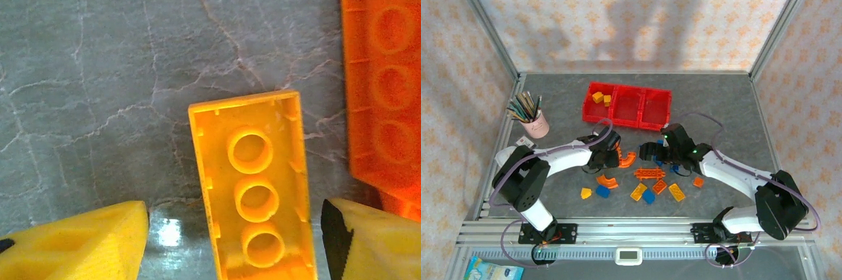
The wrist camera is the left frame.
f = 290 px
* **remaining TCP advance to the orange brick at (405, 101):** 0.7 cm
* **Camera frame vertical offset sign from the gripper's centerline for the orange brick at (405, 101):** up
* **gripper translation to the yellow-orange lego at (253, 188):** right 0.7 cm, then up 0.9 cm, then forward 0.2 cm
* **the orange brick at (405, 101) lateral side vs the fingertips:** right
